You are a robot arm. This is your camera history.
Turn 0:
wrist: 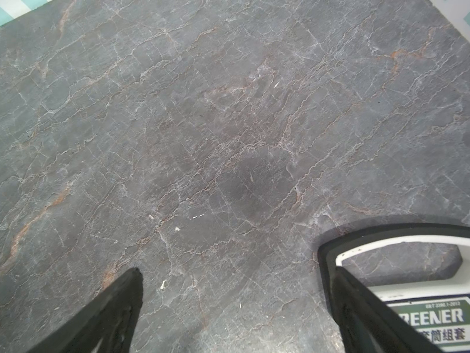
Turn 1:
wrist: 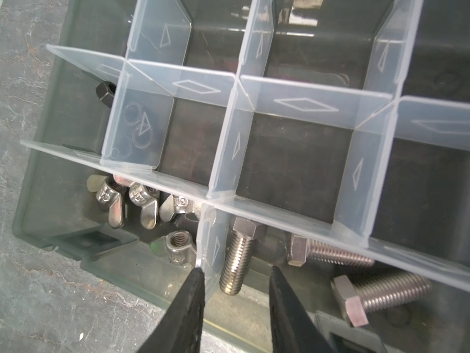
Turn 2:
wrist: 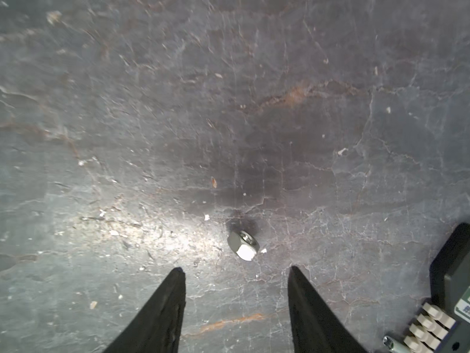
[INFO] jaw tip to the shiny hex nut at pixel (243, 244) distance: 3.6 cm
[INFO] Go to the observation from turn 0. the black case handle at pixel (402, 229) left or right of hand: right
